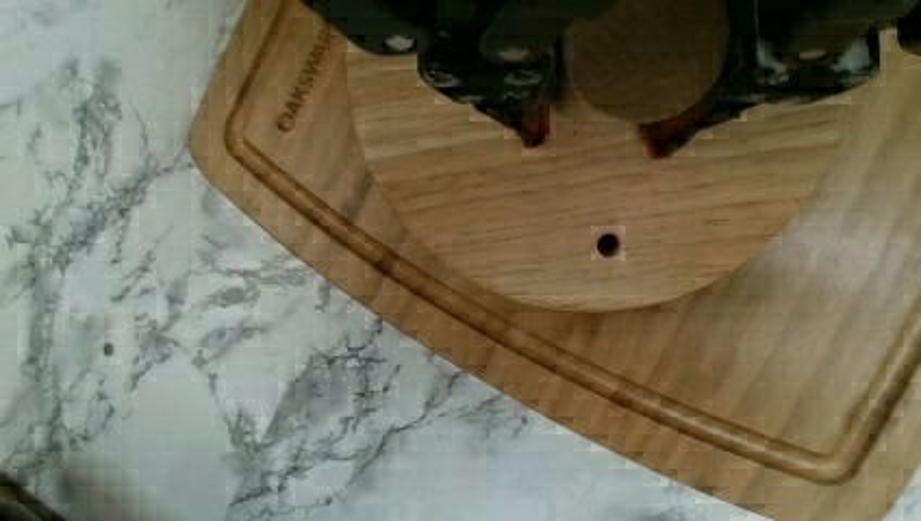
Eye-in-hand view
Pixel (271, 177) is two centimetres above the counter.
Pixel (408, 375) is zero centimetres above the counter.
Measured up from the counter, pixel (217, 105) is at two centimetres.
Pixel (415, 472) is zero centimetres above the counter.
